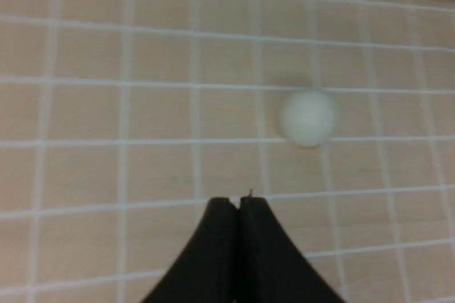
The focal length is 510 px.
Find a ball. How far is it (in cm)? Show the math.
Position in the image: (308, 114)
Edges: (307, 146), (311, 89)
Span in the image = sqrt((311 - 307)**2 + (146 - 89)**2) = 57 px
Physical span ~ 4.2 cm
Distance from the camera = focal length * physical span / span in the image = 510 * 4.2 / 57 = 37.6 cm
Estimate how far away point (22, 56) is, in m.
0.32
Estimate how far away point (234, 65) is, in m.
0.37
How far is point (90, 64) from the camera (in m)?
0.34
